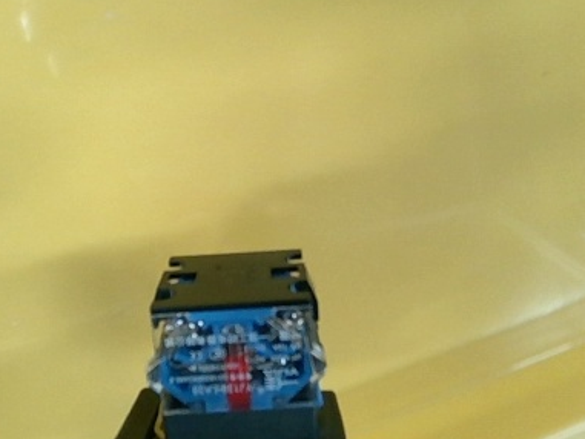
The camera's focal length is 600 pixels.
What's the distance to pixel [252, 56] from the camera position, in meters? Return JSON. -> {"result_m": 0.173}
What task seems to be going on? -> A gripper seems to be picking up or moving a small electrical part over a yellow surface.
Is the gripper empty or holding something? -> The gripper is holding something.
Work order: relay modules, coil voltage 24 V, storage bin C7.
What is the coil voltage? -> The coil voltage is 24 V.
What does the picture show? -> A small black and blue electrical part with a clear cover and a red stripe is held by dark gripper fingers in front of a shiny yellow surface.
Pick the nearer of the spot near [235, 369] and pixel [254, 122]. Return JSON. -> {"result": "spot near [235, 369]"}
